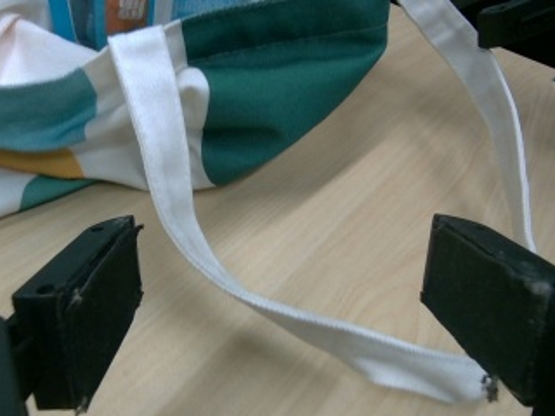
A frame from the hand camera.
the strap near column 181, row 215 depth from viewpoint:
14.4 centimetres
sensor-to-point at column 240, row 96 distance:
17.2 centimetres
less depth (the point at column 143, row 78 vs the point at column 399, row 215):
the point at column 143, row 78
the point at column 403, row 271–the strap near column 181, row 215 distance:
12.1 centimetres
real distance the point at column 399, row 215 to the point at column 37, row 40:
22.7 centimetres
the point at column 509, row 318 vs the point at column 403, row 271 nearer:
the point at column 509, row 318
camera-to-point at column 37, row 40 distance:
19.5 centimetres
